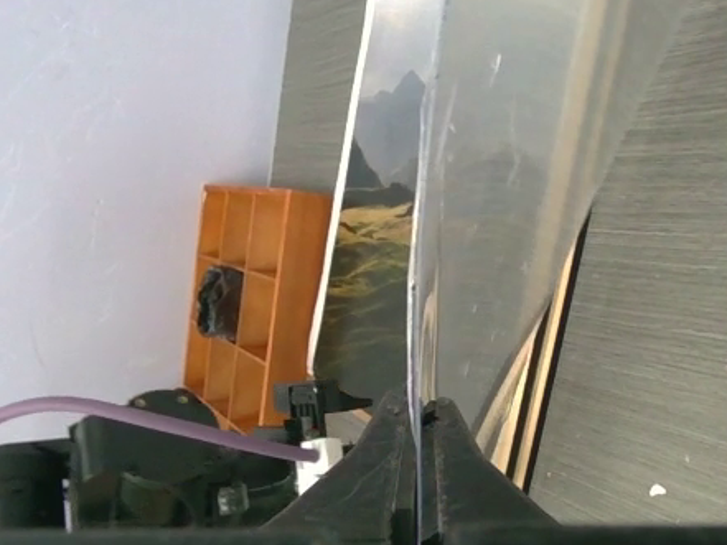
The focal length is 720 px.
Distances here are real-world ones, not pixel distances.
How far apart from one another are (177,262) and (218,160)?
0.450 feet

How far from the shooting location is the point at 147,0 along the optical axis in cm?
85.5

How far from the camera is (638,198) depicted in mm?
405

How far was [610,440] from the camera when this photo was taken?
1.321 feet

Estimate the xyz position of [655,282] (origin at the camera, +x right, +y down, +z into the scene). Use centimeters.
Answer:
(16.5, 0.5, 38.8)

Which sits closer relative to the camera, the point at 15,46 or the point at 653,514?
the point at 653,514

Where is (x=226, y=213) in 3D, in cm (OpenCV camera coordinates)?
(-15.5, -6.7, 85.4)

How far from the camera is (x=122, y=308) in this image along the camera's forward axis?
0.89m

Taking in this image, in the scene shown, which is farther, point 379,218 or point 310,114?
point 310,114

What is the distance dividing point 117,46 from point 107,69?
28 mm

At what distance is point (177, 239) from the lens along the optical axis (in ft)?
2.99

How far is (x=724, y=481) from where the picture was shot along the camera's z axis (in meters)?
0.34

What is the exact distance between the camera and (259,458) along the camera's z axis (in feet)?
1.47

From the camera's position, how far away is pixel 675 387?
370 millimetres

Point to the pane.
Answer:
(521, 114)

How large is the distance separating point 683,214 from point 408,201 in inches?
10.55

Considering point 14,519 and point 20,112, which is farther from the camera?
point 20,112

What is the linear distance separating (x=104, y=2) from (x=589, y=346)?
2.228 ft
